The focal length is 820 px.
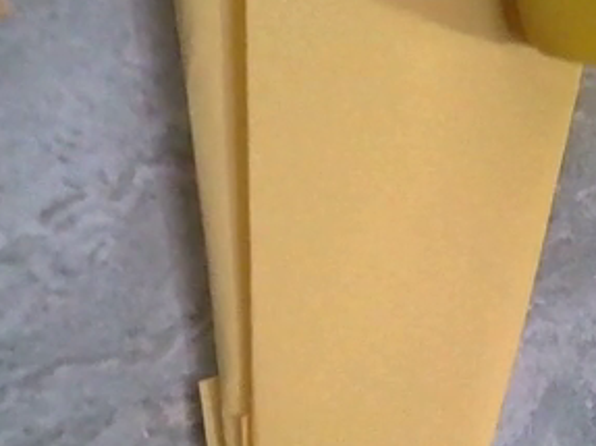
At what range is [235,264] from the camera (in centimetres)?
7.2

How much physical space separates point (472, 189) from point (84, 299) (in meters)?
0.041

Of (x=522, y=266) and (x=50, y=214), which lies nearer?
(x=50, y=214)

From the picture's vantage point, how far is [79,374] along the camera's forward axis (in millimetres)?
68

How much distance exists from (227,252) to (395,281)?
19mm

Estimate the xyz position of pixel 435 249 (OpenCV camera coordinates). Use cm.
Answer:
(1.4, 0.3, 8.4)

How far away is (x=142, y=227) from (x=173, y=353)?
1.1 cm

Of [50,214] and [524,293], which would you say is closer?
[50,214]

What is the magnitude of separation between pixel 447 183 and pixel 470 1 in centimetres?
1.8

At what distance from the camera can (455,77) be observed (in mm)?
84

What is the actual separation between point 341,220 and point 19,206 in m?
0.028

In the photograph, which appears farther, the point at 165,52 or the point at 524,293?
the point at 524,293

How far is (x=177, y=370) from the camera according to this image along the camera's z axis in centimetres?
7.2

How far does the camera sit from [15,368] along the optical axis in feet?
0.213

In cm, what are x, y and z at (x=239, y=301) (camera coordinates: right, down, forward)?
(-0.5, 0.7, 7.3)

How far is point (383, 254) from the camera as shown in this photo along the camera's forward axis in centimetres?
8.0

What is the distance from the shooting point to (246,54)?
0.233ft

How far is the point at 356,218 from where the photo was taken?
0.255 feet

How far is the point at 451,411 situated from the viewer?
8.8 cm

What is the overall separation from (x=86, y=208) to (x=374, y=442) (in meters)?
0.037

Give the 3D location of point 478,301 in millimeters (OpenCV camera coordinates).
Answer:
(20, 9, 88)
